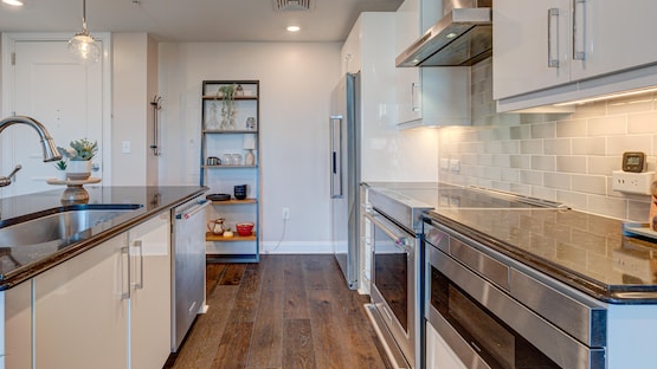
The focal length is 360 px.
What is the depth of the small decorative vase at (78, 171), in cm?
189.9
